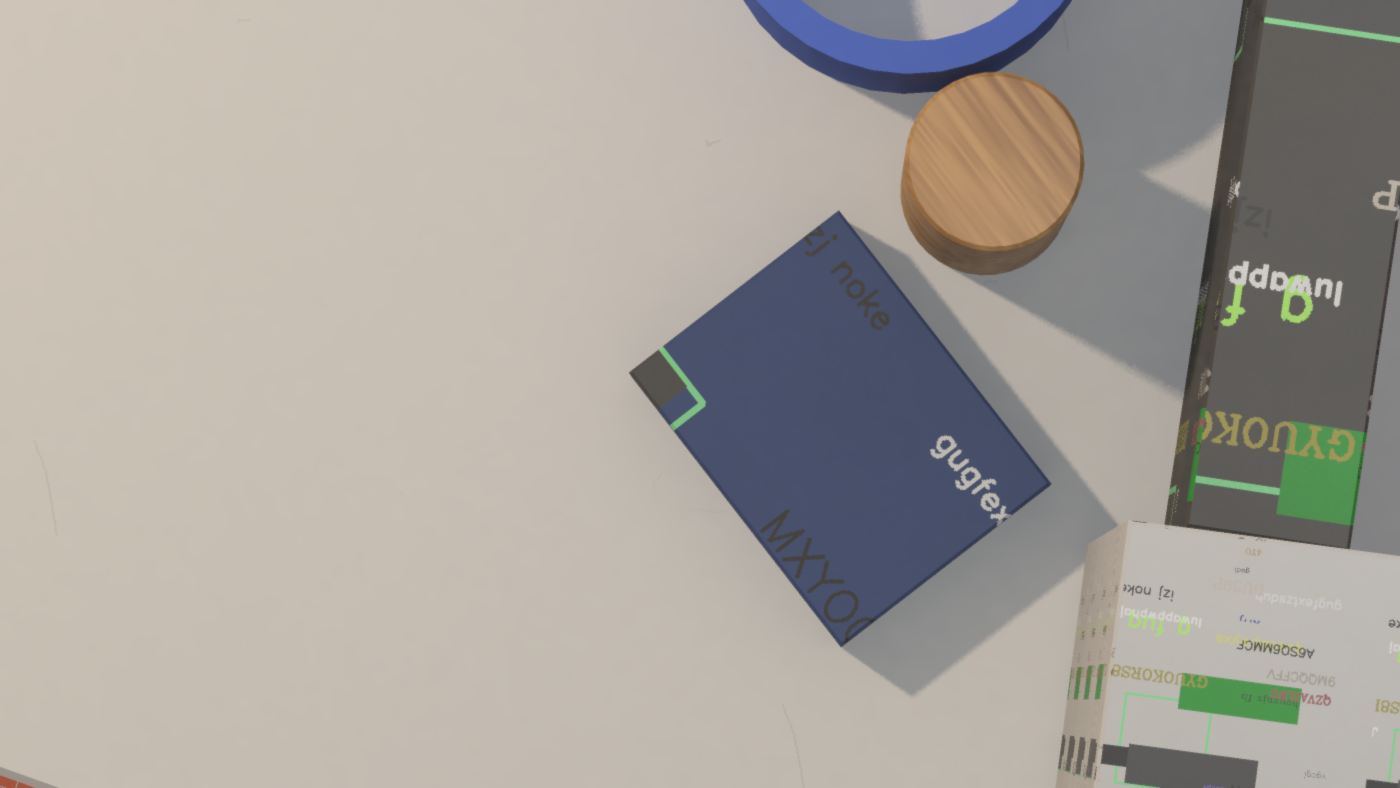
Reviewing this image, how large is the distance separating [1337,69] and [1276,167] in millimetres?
26

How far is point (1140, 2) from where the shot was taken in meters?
1.486

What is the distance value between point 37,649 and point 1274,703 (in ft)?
1.126

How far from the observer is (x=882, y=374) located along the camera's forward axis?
146.1 cm

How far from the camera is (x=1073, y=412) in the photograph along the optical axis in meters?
1.481

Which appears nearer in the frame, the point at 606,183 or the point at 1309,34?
the point at 1309,34

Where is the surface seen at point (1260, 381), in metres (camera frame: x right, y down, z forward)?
(0.125, -0.003, 1.388)

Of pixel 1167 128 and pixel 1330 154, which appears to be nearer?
pixel 1330 154

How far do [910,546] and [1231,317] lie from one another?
11.2 centimetres

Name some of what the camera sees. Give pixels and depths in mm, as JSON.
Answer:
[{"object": "cylinder", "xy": [990, 173], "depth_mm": 1403}]

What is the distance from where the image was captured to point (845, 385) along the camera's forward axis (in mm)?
1461

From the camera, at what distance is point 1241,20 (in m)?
1.477

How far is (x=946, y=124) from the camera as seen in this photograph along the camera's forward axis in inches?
55.26

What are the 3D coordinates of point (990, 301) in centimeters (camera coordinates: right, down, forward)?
(6.9, -2.2, 148.3)

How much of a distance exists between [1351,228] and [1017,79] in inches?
3.24

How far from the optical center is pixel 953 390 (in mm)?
1461

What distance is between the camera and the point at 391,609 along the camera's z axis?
1.482 metres
